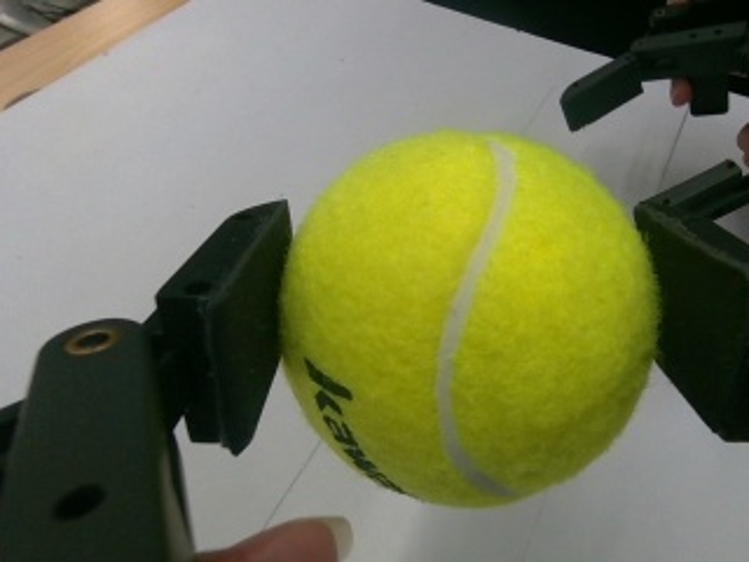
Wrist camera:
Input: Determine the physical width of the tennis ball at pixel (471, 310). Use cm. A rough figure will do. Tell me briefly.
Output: Something like 6 cm.
